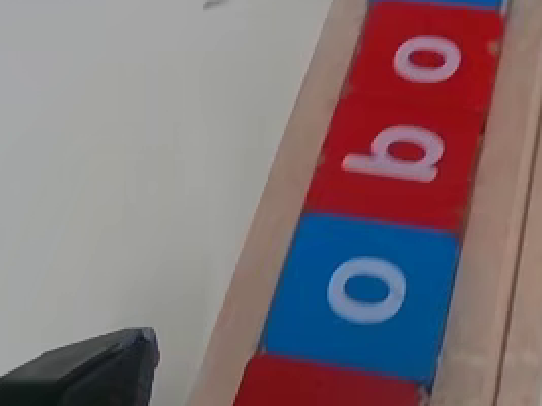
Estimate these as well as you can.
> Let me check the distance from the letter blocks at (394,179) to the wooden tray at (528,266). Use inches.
Roughly 1.2 in.
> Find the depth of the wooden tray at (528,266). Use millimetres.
The wooden tray at (528,266) sits about 145 mm away.
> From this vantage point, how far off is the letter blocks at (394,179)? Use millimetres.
About 154 mm from the camera.
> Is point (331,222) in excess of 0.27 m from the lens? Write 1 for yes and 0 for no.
0
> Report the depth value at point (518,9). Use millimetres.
Close to 185 mm.
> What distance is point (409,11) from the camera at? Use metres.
Roughly 0.183 m.
